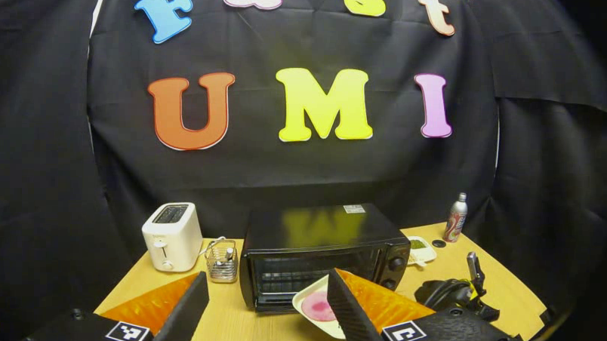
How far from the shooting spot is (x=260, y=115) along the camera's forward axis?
76.7cm

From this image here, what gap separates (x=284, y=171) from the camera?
81.0 centimetres

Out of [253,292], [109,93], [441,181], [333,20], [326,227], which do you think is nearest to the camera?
[253,292]

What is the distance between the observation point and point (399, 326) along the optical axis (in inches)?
2.85

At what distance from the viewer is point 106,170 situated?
64.9cm

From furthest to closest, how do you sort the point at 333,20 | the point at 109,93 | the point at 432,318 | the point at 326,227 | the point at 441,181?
the point at 441,181 → the point at 333,20 → the point at 109,93 → the point at 326,227 → the point at 432,318

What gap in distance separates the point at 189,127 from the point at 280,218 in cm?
48.0

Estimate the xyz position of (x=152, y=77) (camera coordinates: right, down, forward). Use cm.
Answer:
(-51.5, -37.9, 66.2)

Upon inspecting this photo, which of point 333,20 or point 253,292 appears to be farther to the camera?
point 333,20

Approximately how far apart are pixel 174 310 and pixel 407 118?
0.929 metres

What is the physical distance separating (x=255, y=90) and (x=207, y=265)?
62.0cm

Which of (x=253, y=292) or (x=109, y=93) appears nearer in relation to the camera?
(x=253, y=292)

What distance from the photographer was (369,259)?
1.524 feet

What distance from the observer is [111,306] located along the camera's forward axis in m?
0.334

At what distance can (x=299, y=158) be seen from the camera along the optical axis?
81.1 centimetres

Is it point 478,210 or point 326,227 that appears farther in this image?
point 478,210

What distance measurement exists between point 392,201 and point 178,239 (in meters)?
0.751

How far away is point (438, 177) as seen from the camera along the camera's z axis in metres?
0.893

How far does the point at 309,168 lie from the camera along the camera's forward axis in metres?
0.822

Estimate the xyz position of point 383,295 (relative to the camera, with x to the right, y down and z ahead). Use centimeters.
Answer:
(4.6, 7.6, 11.0)

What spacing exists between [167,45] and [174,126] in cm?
35.1

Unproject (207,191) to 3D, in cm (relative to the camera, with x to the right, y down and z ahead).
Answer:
(-32.5, 8.0, 76.9)

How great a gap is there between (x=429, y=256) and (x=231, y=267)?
0.545 m
